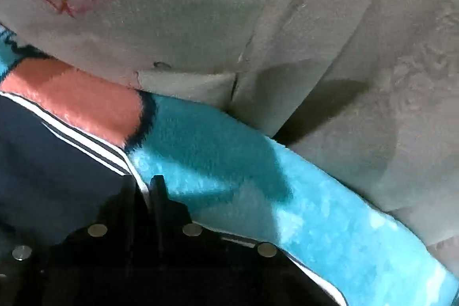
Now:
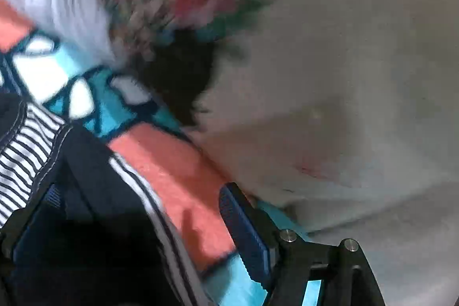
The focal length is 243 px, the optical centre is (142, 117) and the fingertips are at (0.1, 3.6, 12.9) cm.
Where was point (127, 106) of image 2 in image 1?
[17, 51]
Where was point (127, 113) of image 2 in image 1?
[15, 57]
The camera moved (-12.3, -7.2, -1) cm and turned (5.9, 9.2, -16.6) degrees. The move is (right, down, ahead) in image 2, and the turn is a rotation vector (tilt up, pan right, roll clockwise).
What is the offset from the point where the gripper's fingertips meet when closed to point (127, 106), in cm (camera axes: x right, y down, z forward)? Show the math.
Match in image 1: (17, 51)
Lens distortion: too large to triangulate
Depth ≈ 20.6 cm
Right of the camera = (x - centre x) × depth / focal length = (127 - 142) × 20.6 / 243 = -1.3 cm
Down from the camera = (y - centre y) × depth / focal length = (106 - 117) × 20.6 / 243 = -0.9 cm
From the fingertips = (right, down, depth) - fingertips = (-1.3, -0.9, 20.6) - (0.1, 3.6, 12.9) = (-1.4, -4.5, 7.7) cm
Between the fingers? no
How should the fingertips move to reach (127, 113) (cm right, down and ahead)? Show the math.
Match in image 1: (15, 57)
Lens distortion: too large to triangulate
Depth ≈ 20.1 cm
Right of the camera = (x - centre x) × depth / focal length = (127 - 142) × 20.1 / 243 = -1.2 cm
Down from the camera = (y - centre y) × depth / focal length = (113 - 117) × 20.1 / 243 = -0.3 cm
From the fingertips = (right, down, depth) - fingertips = (-1.2, -0.3, 20.1) - (0.1, 3.6, 12.9) = (-1.3, -3.9, 7.2) cm
Between the fingers? no
